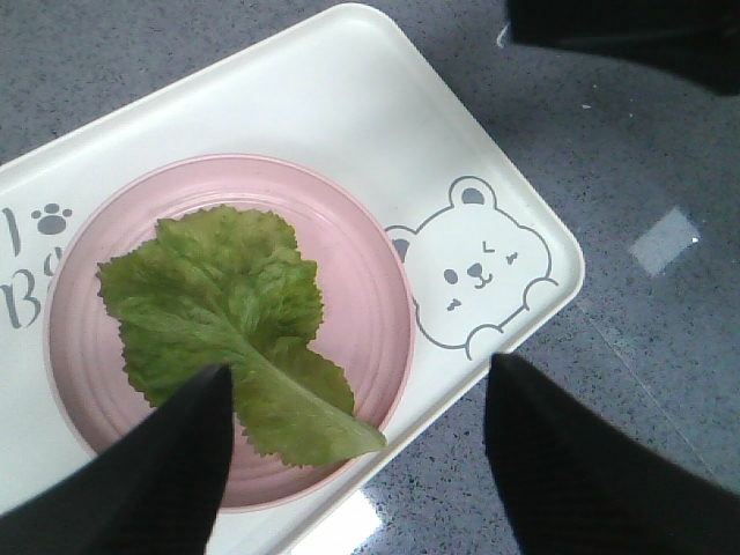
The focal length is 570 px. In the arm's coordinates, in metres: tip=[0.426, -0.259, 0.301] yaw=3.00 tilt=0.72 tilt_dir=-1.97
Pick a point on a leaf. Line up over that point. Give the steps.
Leaf: pixel (216, 291)
Where the gripper would land: (267, 424)
Error right in the image ≈ -0.032 m
Error up in the image ≈ 0.071 m
Image right, in the arm's axes = (cos(yaw), sin(yaw)) = (cos(3.00), sin(3.00)) = (-0.990, 0.141)
Image up, in the arm's axes = (-sin(yaw), cos(yaw)) = (-0.141, -0.990)
Move = error right × image right + error up × image up = -0.032 × (-0.990, 0.141) + 0.071 × (-0.141, -0.990) = (0.022, -0.075) m
New position = tip + move = (0.426, -0.259) + (0.022, -0.075) = (0.448, -0.334) m
Length of the move = √(0.022² + (-0.075)²) = 0.078 m
Lined up already (within 0.02 m)? 0.078 ≥ 0.02, so no
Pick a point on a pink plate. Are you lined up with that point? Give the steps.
Pink plate: pixel (365, 334)
Where the gripper would land: (267, 424)
Error right in the image ≈ 0.059 m
Error up in the image ≈ 0.054 m
Image right, in the arm's axes = (cos(yaw), sin(yaw)) = (cos(3.00), sin(3.00)) = (-0.990, 0.141)
Image up, in the arm's axes = (-sin(yaw), cos(yaw)) = (-0.141, -0.990)
Move = error right × image right + error up × image up = 0.059 × (-0.990, 0.141) + 0.054 × (-0.141, -0.990) = (-0.066, -0.045) m
New position = tip + move = (0.426, -0.259) + (-0.066, -0.045) = (0.360, -0.304) m
Length of the move = √((-0.066)² + (-0.045)²) = 0.080 m
Lined up (within 0.02 m)? 0.080 ≥ 0.02, so no
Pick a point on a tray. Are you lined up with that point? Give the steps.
Tray: pixel (338, 97)
Where the gripper would land: (267, 424)
Error right in the image ≈ 0.040 m
Error up in the image ≈ 0.223 m
Image right, in the arm's axes = (cos(yaw), sin(yaw)) = (cos(3.00), sin(3.00)) = (-0.990, 0.141)
Image up, in the arm's axes = (-sin(yaw), cos(yaw)) = (-0.141, -0.990)
Move = error right × image right + error up × image up = 0.040 × (-0.990, 0.141) + 0.223 × (-0.141, -0.990) = (-0.071, -0.215) m
New position = tip + move = (0.426, -0.259) + (-0.071, -0.215) = (0.355, -0.474) m
Length of the move = √((-0.071)² + (-0.215)²) = 0.226 m
Lined up (within 0.02 m)? 0.226 ≥ 0.02, so no
